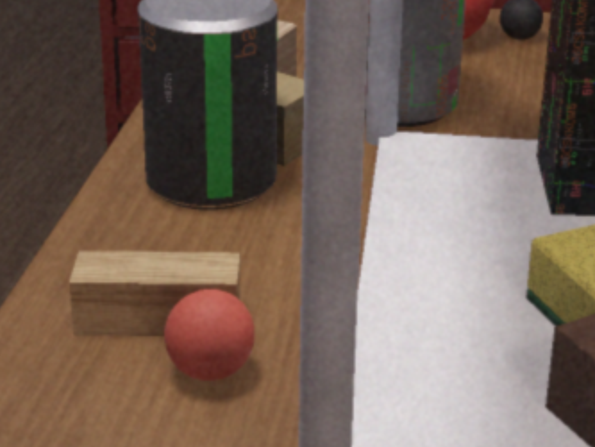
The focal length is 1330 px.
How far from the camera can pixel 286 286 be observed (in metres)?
0.669

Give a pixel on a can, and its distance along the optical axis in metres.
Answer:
(209, 92), 0.697 metres

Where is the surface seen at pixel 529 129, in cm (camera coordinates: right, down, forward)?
(14.6, -5.9, 83.0)

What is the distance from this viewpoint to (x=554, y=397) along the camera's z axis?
0.566 m

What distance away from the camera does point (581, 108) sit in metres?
0.690

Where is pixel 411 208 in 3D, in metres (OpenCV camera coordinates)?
(0.063, -0.008, 0.728)

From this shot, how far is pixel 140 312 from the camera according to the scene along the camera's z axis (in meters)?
0.625

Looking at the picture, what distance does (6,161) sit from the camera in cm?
215.1

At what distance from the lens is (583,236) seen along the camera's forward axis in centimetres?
63.4

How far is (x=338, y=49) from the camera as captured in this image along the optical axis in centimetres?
39.5

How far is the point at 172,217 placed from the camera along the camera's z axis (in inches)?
28.69
